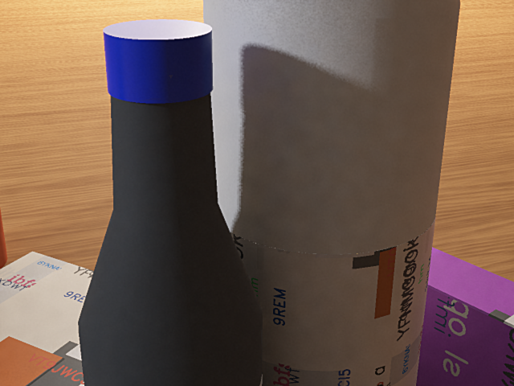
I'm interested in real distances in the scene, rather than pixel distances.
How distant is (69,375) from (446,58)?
0.277 m

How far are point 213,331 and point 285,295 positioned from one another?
0.043m

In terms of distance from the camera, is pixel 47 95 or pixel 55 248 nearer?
pixel 55 248

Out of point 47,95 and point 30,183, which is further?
point 47,95

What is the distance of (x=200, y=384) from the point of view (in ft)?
0.697

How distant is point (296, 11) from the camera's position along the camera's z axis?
21.0cm

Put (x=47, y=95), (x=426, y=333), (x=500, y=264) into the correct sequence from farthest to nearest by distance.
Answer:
1. (x=47, y=95)
2. (x=500, y=264)
3. (x=426, y=333)

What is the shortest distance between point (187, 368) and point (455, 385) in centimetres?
18.4

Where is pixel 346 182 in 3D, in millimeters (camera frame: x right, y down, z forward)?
(29, -3, 228)

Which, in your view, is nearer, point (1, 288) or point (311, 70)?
point (311, 70)

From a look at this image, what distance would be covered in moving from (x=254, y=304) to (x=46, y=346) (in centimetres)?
23.7

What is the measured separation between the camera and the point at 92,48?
1262mm

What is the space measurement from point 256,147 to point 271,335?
70mm

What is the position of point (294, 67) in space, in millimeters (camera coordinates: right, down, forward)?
(11, -38, 216)

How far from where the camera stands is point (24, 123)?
2.845ft

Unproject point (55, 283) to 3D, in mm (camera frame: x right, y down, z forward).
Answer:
(-138, 62, 491)

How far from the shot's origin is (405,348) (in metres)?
0.270

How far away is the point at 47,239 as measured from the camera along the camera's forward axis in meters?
0.586

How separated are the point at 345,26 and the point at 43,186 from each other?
534 millimetres

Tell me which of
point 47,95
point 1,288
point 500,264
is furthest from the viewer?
point 47,95

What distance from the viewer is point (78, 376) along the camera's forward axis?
1.307ft

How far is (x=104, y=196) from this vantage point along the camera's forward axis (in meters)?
0.667

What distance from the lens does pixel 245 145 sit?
23.5 cm
